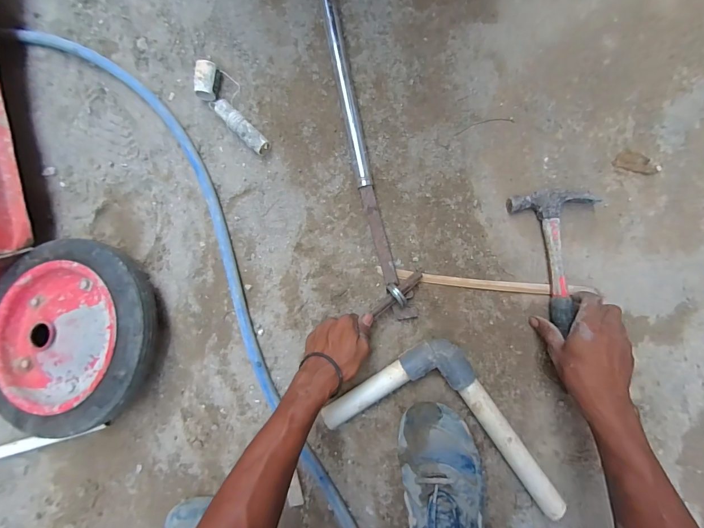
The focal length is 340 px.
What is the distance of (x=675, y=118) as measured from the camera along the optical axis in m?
0.47

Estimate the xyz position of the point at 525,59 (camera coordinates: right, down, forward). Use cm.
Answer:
(25.5, -30.2, 49.6)

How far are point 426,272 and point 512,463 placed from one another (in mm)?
278

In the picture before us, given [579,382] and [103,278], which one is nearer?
[579,382]

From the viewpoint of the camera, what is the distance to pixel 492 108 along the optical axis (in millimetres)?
498

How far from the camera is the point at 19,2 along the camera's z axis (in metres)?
0.58

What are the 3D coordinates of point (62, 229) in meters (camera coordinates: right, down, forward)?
(-0.496, -0.059, 0.569)

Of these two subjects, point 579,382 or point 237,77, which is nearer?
point 579,382

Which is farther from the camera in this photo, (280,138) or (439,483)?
(280,138)

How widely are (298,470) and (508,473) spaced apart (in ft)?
1.01

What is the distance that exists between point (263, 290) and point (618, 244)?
0.52m

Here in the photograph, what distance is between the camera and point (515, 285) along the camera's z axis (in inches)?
19.12

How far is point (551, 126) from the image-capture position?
48.8 cm

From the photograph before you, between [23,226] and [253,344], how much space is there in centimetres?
41.1

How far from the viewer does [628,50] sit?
1.562ft

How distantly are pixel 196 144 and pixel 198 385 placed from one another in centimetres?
39.3

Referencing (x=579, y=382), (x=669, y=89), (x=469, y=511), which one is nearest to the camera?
(x=579, y=382)

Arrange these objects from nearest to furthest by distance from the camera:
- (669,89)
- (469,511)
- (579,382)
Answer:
(579,382)
(469,511)
(669,89)

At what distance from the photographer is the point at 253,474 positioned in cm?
32.6

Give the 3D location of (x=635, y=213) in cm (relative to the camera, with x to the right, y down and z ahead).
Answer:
(39.3, -7.0, 47.0)

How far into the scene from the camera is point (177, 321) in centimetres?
54.9

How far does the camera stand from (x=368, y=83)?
0.52m

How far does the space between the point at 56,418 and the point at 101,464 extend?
13.2 centimetres
